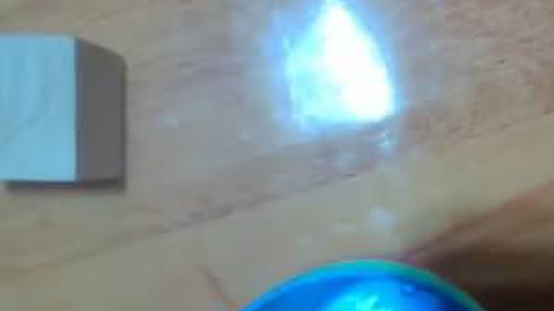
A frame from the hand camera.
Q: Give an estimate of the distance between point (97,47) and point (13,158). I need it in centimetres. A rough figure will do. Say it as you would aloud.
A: five centimetres
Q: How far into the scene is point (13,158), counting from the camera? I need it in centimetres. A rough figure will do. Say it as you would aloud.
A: twenty-nine centimetres
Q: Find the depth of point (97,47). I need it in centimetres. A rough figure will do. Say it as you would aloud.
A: thirty centimetres
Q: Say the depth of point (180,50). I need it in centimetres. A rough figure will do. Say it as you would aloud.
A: thirty-three centimetres
